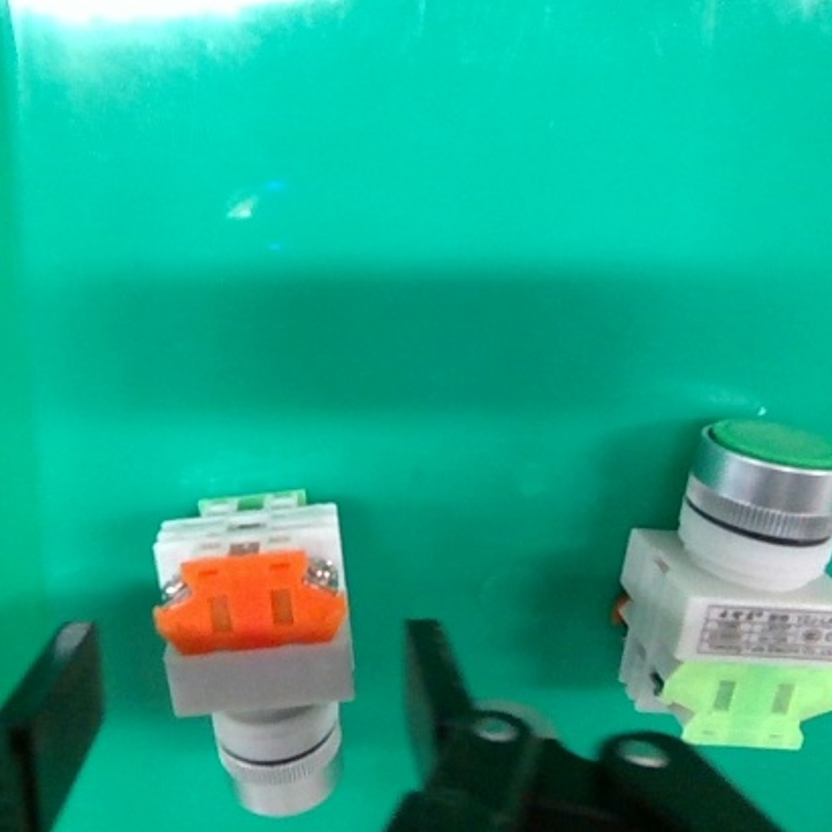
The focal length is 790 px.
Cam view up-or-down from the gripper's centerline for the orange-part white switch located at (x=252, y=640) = up
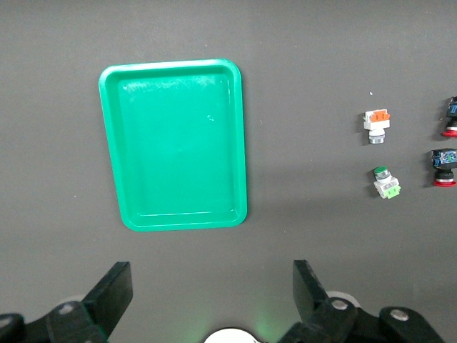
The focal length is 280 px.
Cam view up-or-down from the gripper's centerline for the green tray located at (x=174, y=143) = up
